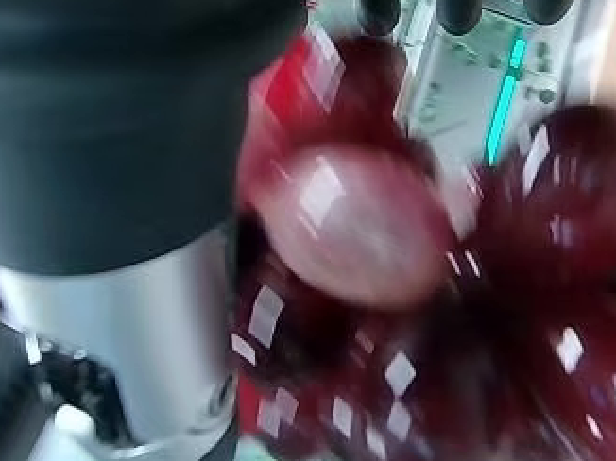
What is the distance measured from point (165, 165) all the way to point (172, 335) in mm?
26

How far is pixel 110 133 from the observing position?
60mm

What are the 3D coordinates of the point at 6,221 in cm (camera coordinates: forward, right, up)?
(6.8, -3.2, 0.1)

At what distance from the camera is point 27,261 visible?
72 mm

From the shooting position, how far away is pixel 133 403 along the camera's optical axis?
87 millimetres

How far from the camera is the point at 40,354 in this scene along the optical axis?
83 mm

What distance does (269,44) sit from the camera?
2.51 inches

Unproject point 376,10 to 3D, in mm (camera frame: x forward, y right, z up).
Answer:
(186, 22, 71)

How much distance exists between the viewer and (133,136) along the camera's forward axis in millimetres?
62

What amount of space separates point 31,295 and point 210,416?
3.1 cm

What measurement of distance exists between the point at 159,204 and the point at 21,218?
0.01 m

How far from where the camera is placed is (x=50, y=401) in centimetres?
8.8

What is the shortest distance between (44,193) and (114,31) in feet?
0.07

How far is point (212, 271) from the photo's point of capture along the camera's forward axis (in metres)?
0.08

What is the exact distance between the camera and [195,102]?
0.06 m

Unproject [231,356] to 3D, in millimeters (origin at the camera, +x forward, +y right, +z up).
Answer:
(95, -11, -19)

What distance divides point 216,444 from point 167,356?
0.068ft
